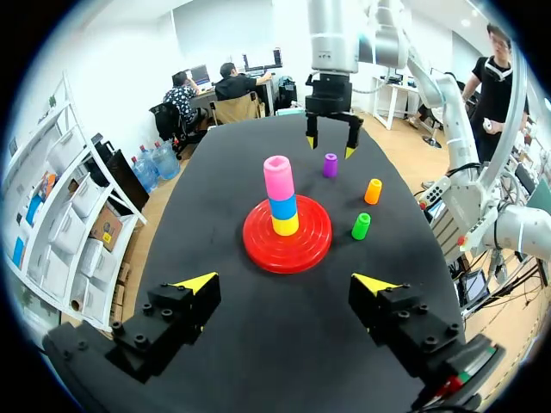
* **width of the pink cylinder at (x=278, y=174) in scene:** 3.6cm
* **the green cylinder at (x=362, y=223) depth estimate:** 29.5cm
* **the pink cylinder at (x=278, y=174) estimated length:** 6.4cm
* **estimated 3D distance, the orange cylinder at (x=375, y=185) to the pink cylinder at (x=278, y=174):** 22.9cm
